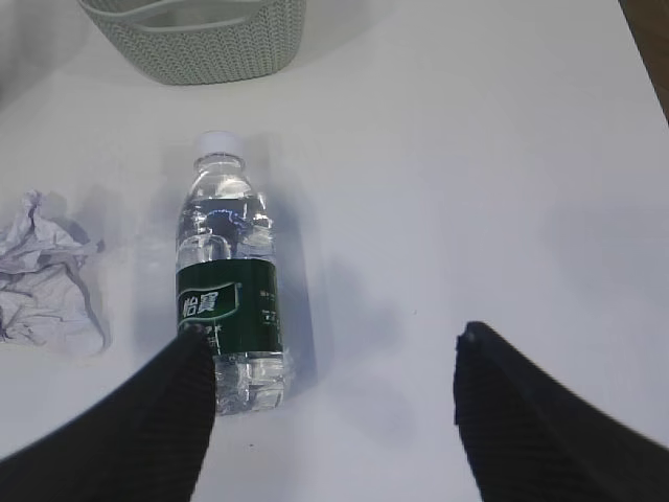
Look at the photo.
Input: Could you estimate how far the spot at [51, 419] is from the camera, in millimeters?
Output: around 320mm
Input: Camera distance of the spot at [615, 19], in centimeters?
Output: around 41.0cm
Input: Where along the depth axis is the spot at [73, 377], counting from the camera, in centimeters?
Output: around 32.8cm
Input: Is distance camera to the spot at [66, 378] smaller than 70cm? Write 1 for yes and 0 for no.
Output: 1
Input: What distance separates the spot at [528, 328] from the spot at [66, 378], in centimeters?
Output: around 29.5cm
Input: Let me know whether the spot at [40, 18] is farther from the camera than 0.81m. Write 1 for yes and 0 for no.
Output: 0
